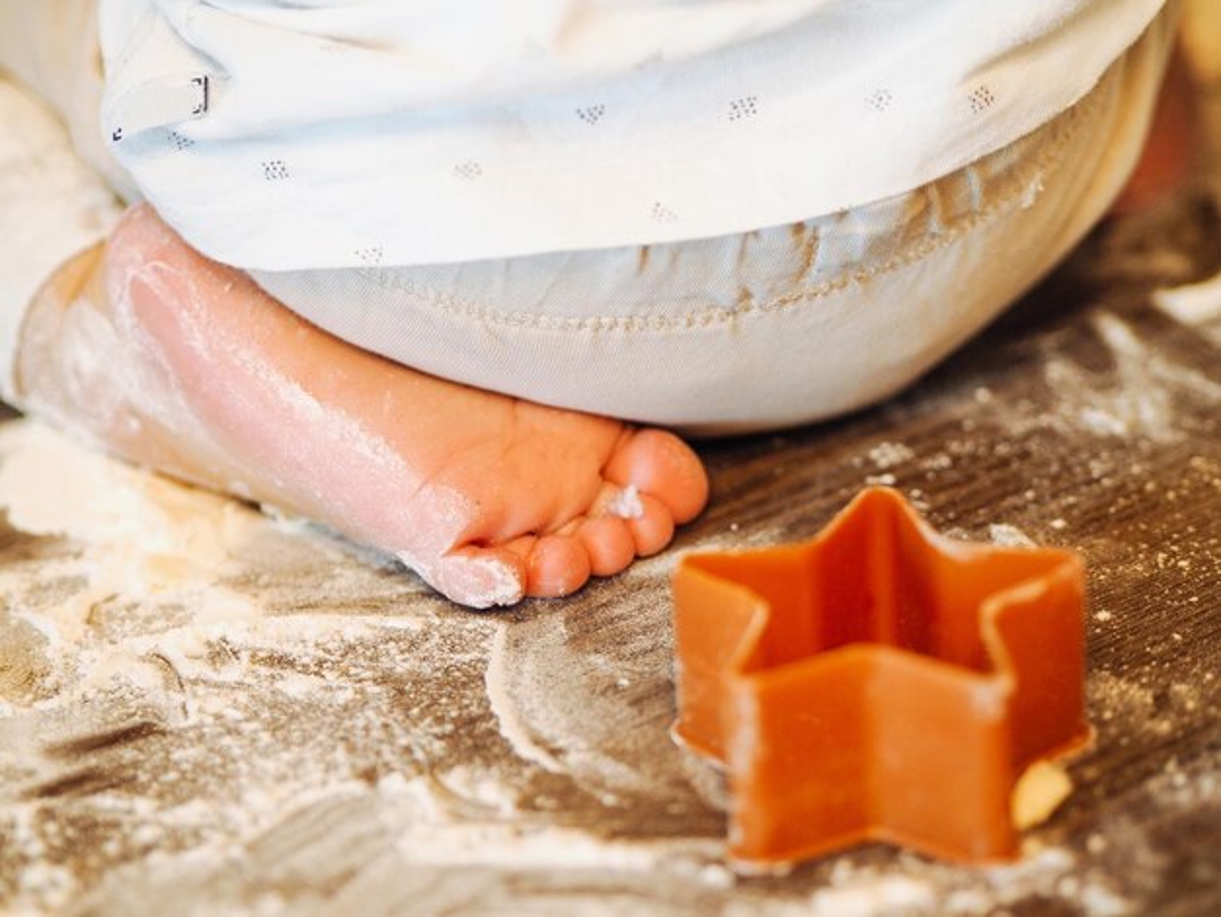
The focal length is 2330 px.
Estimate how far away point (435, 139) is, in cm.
40.2
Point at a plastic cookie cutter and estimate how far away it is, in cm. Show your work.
Location: (880, 683)
Edges: (681, 699), (1083, 668)
Size in the image = sqrt((1083 - 681)^2 + (699 - 668)^2) = 403 px
True size: about 6.3 cm
Distance from the camera = focal length * true size / size in the image = 2330 * 6.3 / 403 = 36.4 cm
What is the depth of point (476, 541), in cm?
42.8
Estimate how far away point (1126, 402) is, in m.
0.482
